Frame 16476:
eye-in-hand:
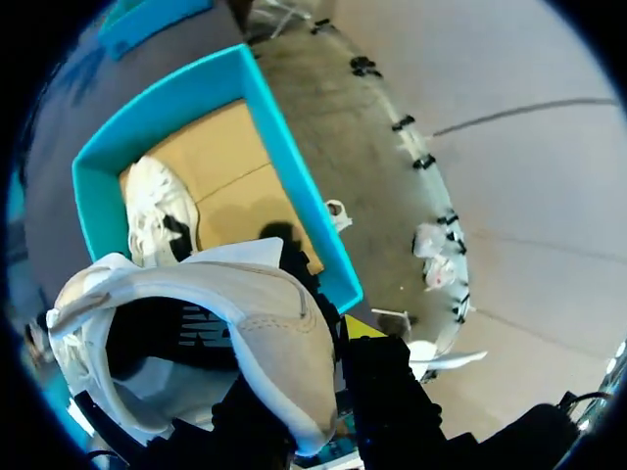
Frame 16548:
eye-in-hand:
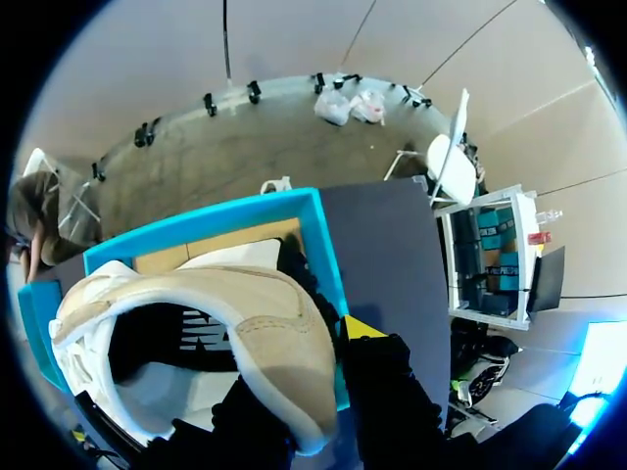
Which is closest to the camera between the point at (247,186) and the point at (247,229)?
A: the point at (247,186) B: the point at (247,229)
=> B
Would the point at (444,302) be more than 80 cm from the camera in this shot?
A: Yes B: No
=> B
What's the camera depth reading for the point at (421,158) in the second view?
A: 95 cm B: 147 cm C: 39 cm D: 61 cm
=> B
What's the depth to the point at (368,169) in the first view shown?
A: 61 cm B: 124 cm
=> B
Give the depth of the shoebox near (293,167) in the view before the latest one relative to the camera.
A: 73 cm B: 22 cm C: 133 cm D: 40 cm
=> B
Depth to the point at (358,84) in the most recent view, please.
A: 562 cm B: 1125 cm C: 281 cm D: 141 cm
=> D
